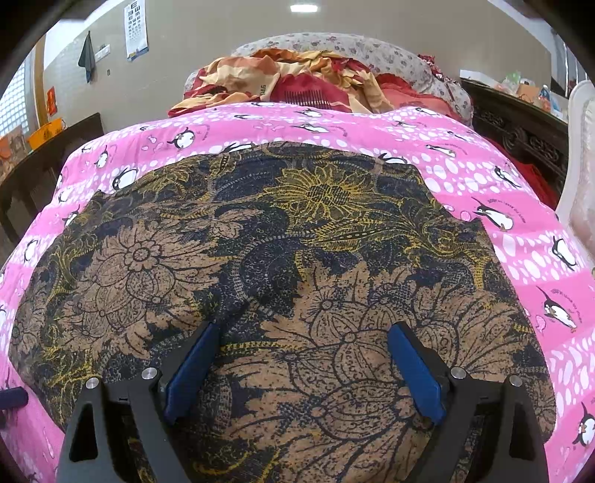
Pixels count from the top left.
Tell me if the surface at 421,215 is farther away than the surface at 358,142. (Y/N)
N
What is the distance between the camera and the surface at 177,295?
122 millimetres
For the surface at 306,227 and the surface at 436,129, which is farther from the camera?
The surface at 436,129
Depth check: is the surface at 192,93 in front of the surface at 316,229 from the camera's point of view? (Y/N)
N
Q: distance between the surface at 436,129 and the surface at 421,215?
294 millimetres
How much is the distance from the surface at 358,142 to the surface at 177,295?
263 millimetres
